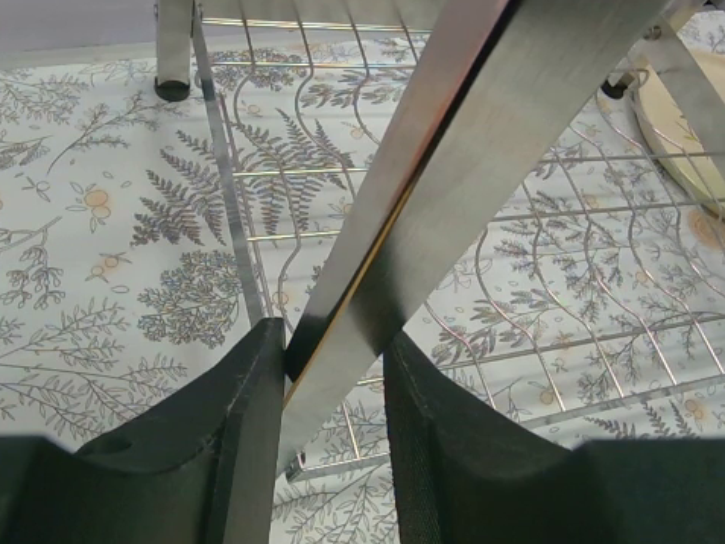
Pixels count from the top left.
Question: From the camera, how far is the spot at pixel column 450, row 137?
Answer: The camera is separated from the spot at pixel column 450, row 137 by 7.7 cm.

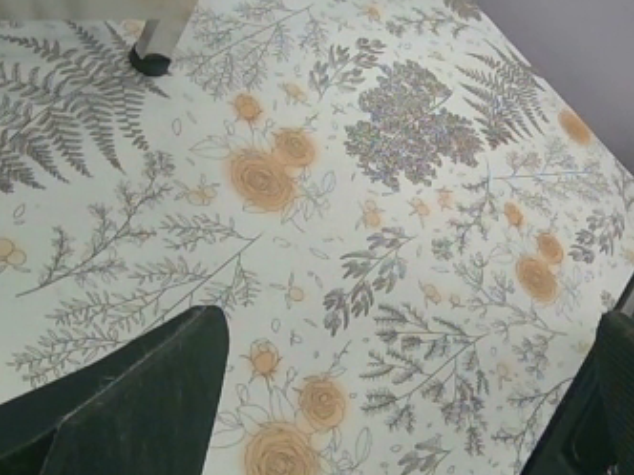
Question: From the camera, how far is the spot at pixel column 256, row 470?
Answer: The camera is separated from the spot at pixel column 256, row 470 by 36.0 cm.

